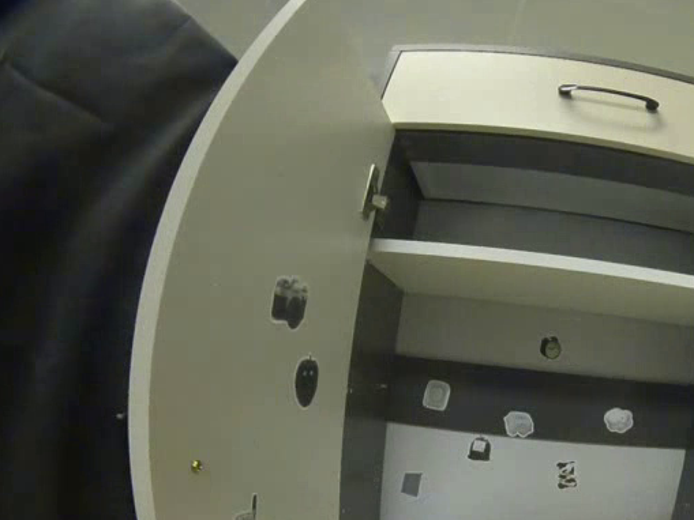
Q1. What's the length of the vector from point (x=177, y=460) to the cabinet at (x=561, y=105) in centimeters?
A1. Roughly 50.0 cm

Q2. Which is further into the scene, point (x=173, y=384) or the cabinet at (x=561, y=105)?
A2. The cabinet at (x=561, y=105)

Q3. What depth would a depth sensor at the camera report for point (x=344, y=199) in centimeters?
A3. Roughly 37.8 cm

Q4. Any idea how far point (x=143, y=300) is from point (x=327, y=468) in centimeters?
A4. Roughly 25.6 cm

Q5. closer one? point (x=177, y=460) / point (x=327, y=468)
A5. Point (x=177, y=460)

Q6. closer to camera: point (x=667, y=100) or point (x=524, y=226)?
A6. Point (x=667, y=100)

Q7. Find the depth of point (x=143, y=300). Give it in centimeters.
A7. Roughly 18.3 cm

